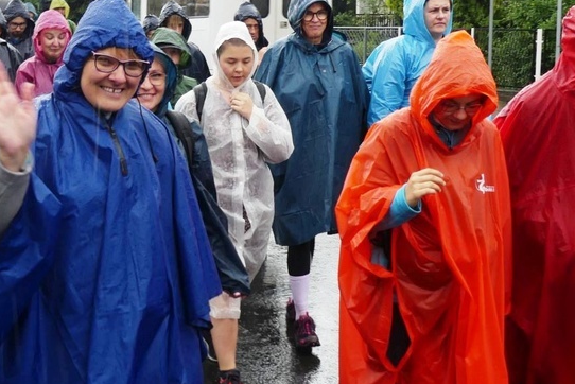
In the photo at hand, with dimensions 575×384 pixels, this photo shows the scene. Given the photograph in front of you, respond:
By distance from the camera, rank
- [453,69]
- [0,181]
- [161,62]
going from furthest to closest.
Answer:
[161,62] > [453,69] > [0,181]

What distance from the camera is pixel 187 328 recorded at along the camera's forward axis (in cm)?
338

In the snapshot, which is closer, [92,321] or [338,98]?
[92,321]

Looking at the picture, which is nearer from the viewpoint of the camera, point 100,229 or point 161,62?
point 100,229

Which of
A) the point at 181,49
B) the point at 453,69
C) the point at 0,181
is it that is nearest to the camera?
the point at 0,181

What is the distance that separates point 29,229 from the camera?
9.72 ft

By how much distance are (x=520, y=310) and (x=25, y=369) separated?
92.0 inches

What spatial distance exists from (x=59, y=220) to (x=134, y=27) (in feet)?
2.25

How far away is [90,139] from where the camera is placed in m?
3.19

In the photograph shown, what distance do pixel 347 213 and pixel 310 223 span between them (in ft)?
7.36

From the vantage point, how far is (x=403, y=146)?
4117mm

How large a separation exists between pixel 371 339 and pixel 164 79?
1.64 meters

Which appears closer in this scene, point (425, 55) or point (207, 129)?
point (207, 129)

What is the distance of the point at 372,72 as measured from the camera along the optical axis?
7.31 m

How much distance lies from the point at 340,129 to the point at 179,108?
143 cm

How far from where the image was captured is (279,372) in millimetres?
5937

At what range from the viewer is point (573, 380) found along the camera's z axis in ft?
14.5

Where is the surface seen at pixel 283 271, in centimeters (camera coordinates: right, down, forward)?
(-3, 65, 845)

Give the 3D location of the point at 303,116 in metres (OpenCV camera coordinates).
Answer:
(0.10, -0.48, 6.51)

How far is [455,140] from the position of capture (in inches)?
162

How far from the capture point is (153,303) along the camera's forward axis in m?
3.20

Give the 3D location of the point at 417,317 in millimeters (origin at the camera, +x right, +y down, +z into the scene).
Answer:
(516, 499, 4104)

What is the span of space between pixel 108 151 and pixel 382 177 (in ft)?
4.36
